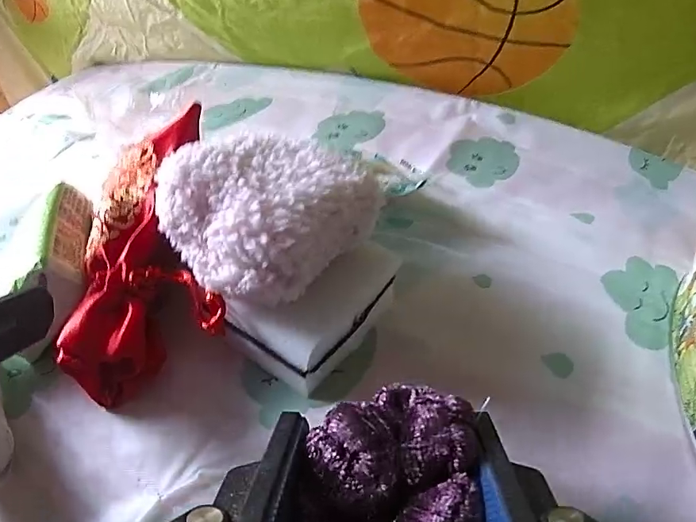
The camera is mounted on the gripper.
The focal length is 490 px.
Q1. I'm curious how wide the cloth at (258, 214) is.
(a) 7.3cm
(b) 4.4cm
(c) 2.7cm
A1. a

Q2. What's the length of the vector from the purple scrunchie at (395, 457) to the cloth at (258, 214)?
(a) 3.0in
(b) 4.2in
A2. a

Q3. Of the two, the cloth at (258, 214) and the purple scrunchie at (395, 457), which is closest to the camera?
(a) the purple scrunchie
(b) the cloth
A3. a

